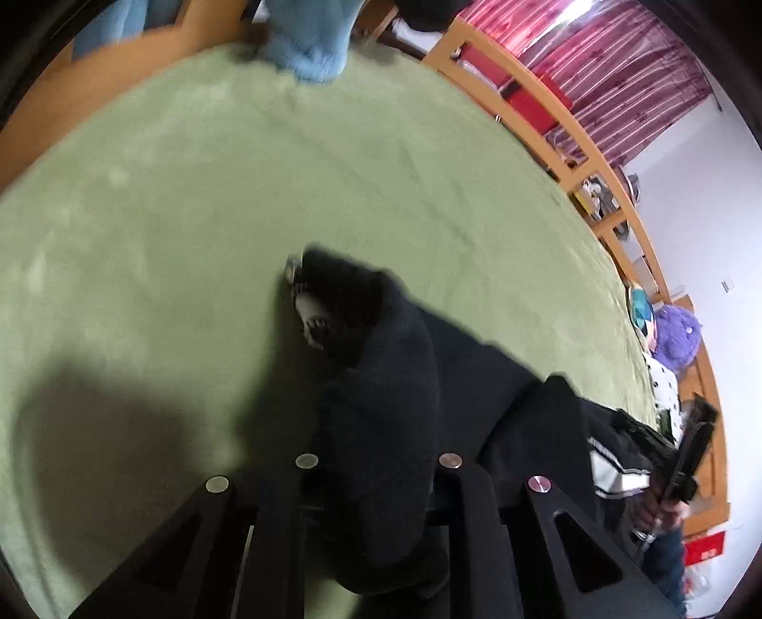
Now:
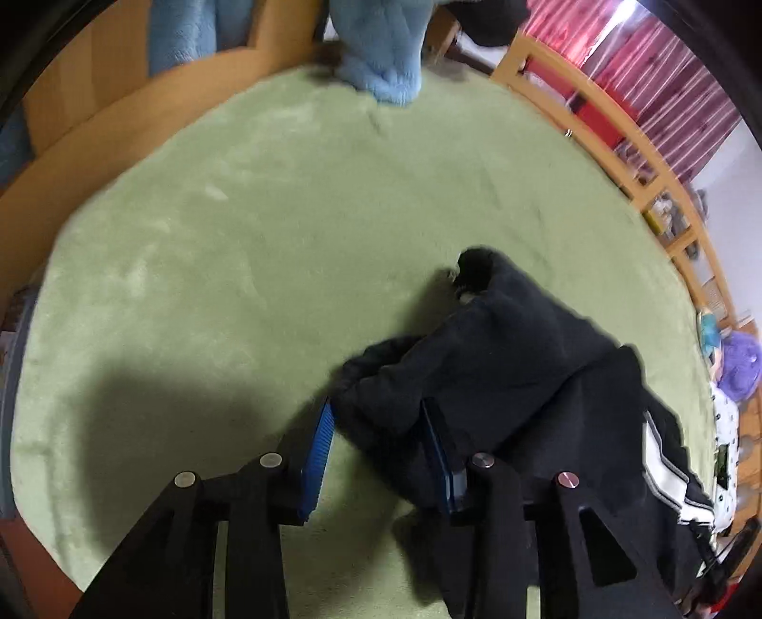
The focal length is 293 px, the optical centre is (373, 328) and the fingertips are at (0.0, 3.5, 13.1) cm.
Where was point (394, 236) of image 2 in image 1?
[302, 213]
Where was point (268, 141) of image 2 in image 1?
[180, 121]
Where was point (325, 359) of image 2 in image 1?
[221, 349]
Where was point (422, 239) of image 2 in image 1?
[333, 216]
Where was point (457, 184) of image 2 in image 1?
[376, 162]
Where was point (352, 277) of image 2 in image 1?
[253, 258]
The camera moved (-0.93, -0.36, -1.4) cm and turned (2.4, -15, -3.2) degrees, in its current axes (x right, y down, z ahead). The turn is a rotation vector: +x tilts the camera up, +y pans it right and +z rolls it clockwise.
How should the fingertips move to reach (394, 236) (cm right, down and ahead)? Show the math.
Match in image 1: (302, 213)
Lens distortion: small
With the camera's turn undone = (302, 213) rotated by (-2.4, 15, 3.2) degrees = (386, 228)
Parallax in x = 386 - 394 = -8 px, too small to triangulate
Estimated depth ≈ 19.1 cm
Right of the camera ≈ 1.4 cm
Down from the camera ≈ -6.2 cm
Offset = (right, down, depth) - fingertips = (1.4, -6.2, 19.1) - (0.0, 3.5, 13.1) = (1.4, -9.7, 6.0) cm
Between the fingers? no
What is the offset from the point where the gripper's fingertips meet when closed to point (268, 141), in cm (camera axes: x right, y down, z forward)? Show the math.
Match in image 1: (180, 121)
Lens distortion: too large to triangulate
Estimated depth ≈ 19.5 cm
Right of the camera ≈ -8.7 cm
Down from the camera ≈ -15.5 cm
Offset = (right, down, depth) - fingertips = (-8.7, -15.5, 19.5) - (0.0, 3.5, 13.1) = (-8.7, -19.0, 6.4) cm
Between the fingers? no
